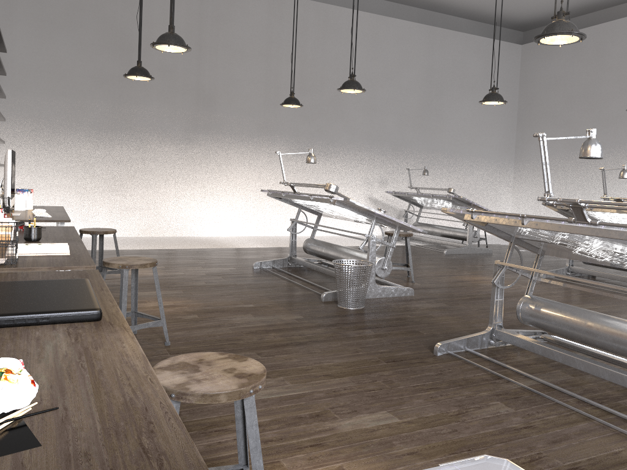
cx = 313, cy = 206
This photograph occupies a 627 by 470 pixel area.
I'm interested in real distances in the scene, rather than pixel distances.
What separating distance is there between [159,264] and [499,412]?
458 centimetres

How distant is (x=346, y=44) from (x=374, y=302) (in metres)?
6.82

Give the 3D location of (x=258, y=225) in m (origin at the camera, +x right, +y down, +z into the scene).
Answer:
(-0.99, 0.34, 9.80)

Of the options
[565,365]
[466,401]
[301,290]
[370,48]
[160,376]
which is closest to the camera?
[160,376]

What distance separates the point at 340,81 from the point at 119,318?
369 inches

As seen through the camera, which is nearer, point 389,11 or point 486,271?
point 486,271

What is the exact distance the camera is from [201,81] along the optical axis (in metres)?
9.16

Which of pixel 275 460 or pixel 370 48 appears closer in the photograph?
pixel 275 460

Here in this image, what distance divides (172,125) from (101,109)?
1.12 meters

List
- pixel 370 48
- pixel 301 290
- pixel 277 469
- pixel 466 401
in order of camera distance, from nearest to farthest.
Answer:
pixel 277 469 < pixel 466 401 < pixel 301 290 < pixel 370 48

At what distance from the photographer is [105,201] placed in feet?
28.2

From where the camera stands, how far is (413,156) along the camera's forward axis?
36.8ft

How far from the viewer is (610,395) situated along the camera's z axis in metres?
2.83

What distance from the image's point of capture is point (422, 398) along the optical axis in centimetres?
268

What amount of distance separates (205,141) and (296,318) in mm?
5778

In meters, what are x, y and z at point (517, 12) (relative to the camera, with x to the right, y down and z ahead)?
(4.40, -4.20, 11.72)

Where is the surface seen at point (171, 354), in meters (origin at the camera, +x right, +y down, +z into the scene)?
(-0.82, 0.86, 3.15)

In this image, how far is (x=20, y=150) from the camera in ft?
26.4

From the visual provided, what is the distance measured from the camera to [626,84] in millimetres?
10140

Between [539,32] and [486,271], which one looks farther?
[539,32]

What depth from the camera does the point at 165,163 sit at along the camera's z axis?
29.5 ft

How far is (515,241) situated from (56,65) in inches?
290

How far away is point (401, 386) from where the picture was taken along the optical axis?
282 centimetres
